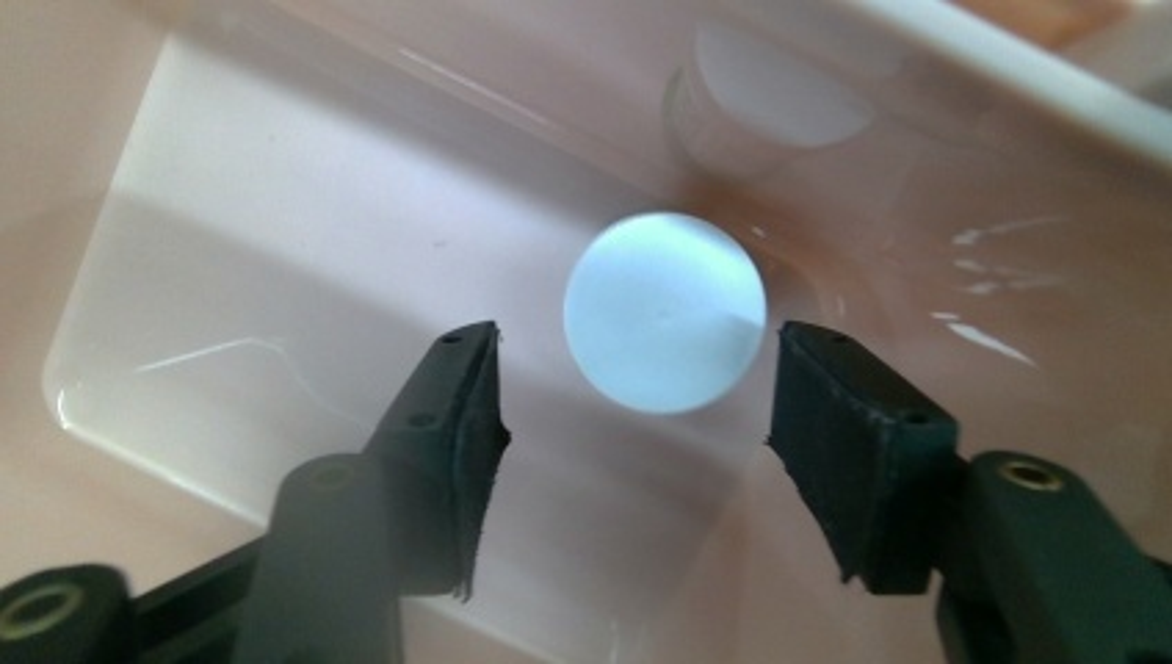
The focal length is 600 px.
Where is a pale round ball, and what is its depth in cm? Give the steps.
Pixel: (664, 330)
Edges: (565, 314), (764, 314)
Size in the image = 764 - 565 = 199 px
True size ≈ 3.8 cm
Depth = focal length · true size / size in the image = 600 · 3.8 / 199 = 11.5 cm
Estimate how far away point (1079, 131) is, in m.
0.046
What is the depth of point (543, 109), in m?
0.163
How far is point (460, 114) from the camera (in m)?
0.166
